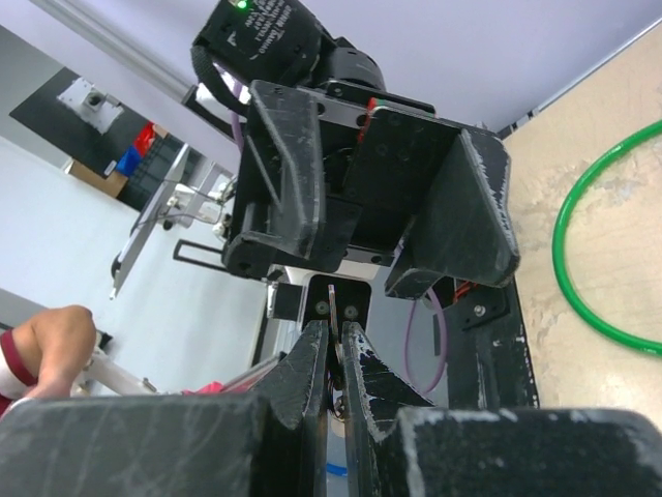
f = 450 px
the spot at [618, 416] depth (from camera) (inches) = 1.3
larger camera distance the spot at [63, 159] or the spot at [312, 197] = spot at [63, 159]
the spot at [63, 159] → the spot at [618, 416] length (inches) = 134.6
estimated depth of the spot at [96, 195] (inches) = 115.2
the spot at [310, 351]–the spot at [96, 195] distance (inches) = 126.6
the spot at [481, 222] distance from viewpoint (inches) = 5.9
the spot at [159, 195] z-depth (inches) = 44.3
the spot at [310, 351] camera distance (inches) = 4.3
